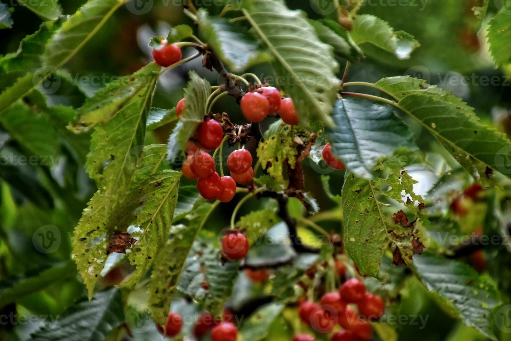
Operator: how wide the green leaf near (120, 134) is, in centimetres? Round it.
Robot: Approximately 5 cm.
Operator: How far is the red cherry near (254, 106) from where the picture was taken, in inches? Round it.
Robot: Approximately 17 in.
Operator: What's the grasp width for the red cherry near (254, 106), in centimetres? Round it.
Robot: Approximately 2 cm.
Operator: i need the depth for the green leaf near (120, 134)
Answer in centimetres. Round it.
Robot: Approximately 44 cm.
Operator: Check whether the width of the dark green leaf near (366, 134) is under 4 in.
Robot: Yes.
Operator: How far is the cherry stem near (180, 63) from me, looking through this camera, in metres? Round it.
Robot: Approximately 0.46 m.
